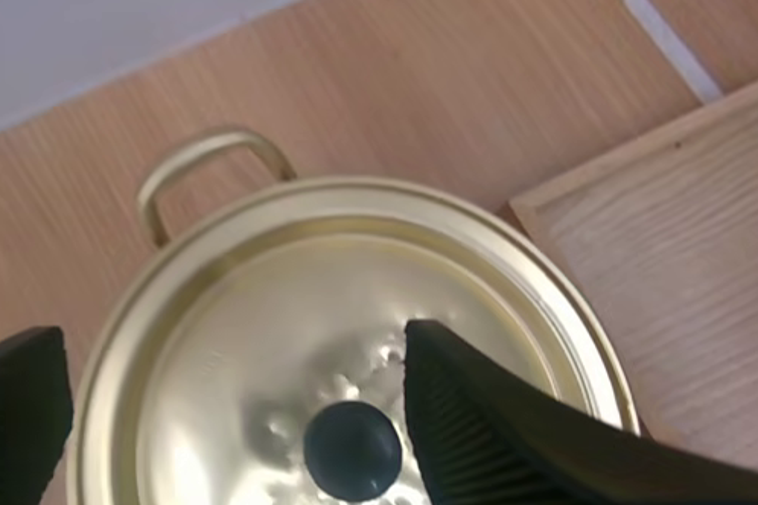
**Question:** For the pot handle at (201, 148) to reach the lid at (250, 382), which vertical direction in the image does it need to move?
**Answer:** down

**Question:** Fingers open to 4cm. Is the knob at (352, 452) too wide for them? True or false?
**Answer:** false

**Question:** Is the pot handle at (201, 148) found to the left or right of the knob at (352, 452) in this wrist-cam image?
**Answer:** left

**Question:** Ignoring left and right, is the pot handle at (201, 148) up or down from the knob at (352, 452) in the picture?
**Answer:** up

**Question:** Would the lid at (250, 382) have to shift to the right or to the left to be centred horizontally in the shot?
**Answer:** right

